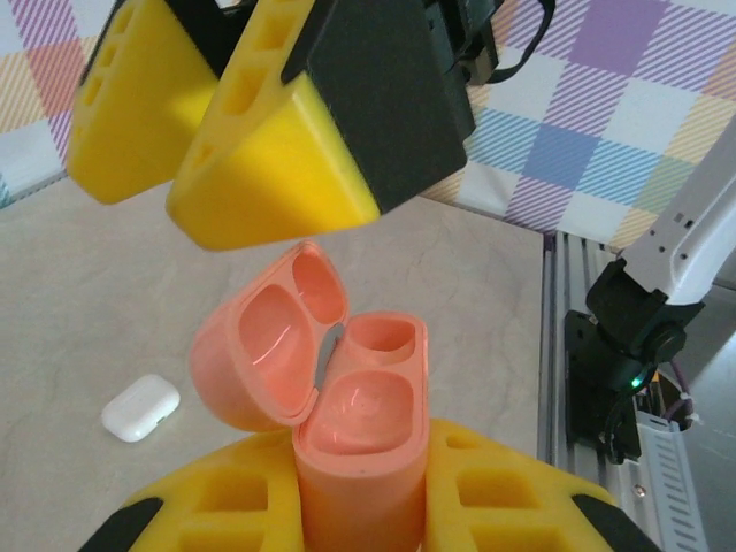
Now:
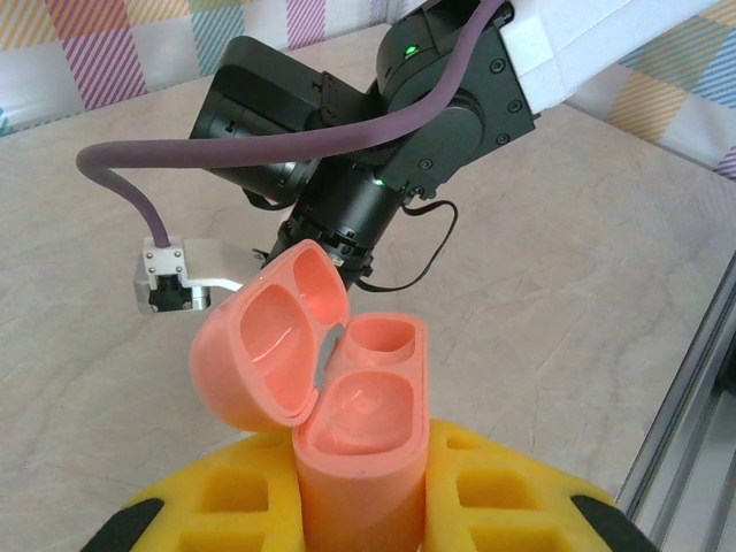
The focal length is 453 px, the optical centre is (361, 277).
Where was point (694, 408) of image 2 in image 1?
hidden
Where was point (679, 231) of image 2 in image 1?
[496, 290]
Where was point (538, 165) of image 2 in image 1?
[364, 254]
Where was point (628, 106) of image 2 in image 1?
hidden
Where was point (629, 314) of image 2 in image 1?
[484, 394]
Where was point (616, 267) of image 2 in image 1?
[460, 346]
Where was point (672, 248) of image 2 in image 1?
[496, 310]
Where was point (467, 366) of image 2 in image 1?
hidden
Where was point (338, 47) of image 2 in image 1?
hidden
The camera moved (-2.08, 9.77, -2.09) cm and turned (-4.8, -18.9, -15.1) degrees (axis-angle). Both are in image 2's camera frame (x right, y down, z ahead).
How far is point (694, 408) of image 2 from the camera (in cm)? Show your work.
Same point in image 1: hidden, so can't triangulate
Estimated depth ≈ 38.1 cm
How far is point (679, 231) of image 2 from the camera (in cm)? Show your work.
Same point in image 1: (496, 290)
Lens distortion: small
Without the rotation = (496, 290) rotated by (4.8, 18.9, 15.1) degrees = (677, 314)
Disparity in y = 314 − 231 = 83 px
Pixels from centre = 314 − 277 = 37 px
Depth = (focal length × move down − pixels from centre × move ahead) / disparity = (453 × 9.77 − 37 × (-2.09)) / 83 = (4425.81 − (-77.33)) / 83 = 4503.14 / 83 = 54.3 cm
